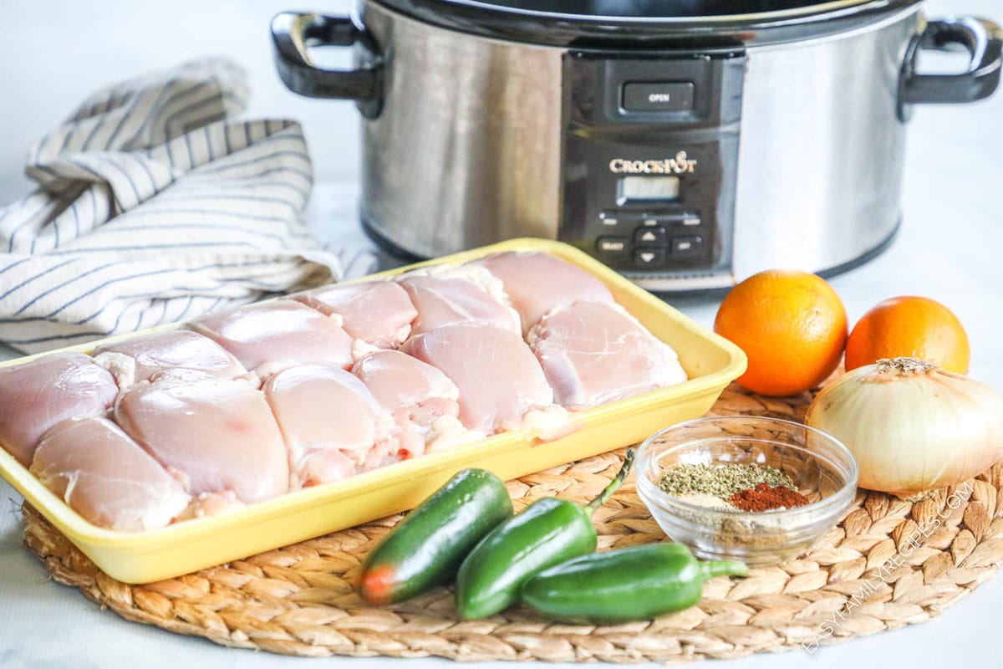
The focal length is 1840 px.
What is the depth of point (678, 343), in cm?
92.7
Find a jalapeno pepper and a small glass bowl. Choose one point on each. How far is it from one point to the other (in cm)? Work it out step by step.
Jalapeno pepper: at (623, 584), depth ≈ 75.6 cm
Small glass bowl: at (748, 447), depth ≈ 87.4 cm
Offset in the image plane ≈ 8.3 cm
Depth offset = 87.4 − 75.6 = 11.8 cm
Total distance = √(offset in the image plane² + depth offset²) = √(8.3² + 11.8²) = 14.4 cm
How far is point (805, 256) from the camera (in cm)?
103.0
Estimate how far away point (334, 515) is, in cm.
81.3
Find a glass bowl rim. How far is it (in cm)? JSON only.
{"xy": [739, 513], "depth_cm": 78.9}
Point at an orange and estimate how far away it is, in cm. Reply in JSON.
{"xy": [784, 330], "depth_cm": 93.3}
